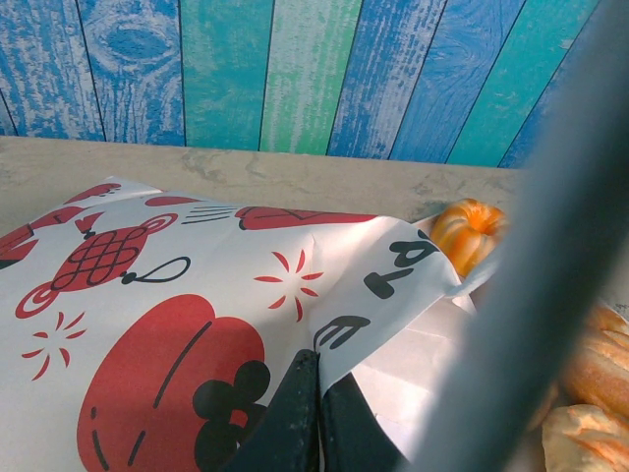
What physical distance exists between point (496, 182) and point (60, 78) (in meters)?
0.572

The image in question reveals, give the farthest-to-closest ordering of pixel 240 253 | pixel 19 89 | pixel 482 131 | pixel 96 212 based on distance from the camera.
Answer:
pixel 482 131 > pixel 19 89 > pixel 96 212 > pixel 240 253

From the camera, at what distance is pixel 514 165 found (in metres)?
0.615

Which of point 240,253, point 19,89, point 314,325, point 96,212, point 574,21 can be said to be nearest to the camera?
point 314,325

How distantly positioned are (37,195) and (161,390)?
1.200ft

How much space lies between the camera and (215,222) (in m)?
0.160

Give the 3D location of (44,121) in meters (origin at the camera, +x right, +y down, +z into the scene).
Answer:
(-0.319, -0.135, 0.445)

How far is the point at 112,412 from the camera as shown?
0.368 feet

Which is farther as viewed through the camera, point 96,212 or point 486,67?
point 486,67

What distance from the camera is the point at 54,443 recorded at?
109 millimetres

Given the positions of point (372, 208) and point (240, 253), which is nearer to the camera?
point (240, 253)

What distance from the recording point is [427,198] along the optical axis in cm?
50.1

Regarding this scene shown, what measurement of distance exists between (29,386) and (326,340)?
99 mm

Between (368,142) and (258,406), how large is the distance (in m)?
0.476

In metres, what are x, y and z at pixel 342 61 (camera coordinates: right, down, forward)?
(0.031, -0.208, 0.455)

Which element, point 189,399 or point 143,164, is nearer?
point 189,399

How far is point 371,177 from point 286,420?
46.5 cm

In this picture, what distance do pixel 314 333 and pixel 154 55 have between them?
42.3 centimetres

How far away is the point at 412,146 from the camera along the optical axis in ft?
1.826

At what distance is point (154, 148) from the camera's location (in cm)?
46.4

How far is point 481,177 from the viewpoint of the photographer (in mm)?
561

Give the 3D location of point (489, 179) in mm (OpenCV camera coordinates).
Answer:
(256, -84, 563)

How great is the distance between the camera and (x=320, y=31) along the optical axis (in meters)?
0.427
